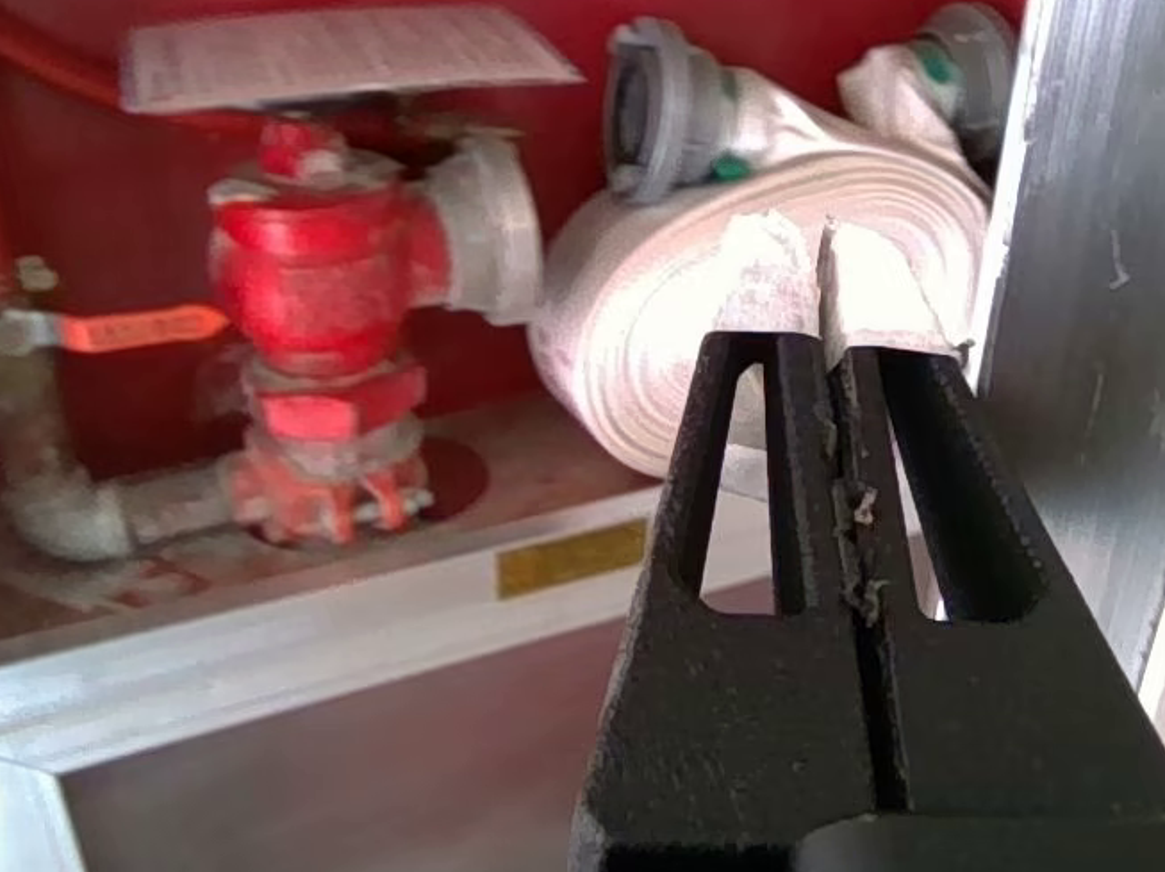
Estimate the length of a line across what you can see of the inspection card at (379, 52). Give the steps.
Actual span ≈ 20.1 cm
Edges: (119, 73), (546, 40)
Apparent span = √((546 − 119)² + (73 − 40)²) = 428 px
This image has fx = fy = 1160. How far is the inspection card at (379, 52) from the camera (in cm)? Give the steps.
Distance from the camera = focal length × actual span / apparent span = 1160 × 20.1 / 428 = 54.5 cm
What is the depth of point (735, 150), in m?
0.693
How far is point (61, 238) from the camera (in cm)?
64.1
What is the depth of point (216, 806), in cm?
63.8
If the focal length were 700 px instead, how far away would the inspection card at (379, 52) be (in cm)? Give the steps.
Distance from the camera = focal length × actual span / apparent span = 700 × 20.1 / 428 = 32.9 cm
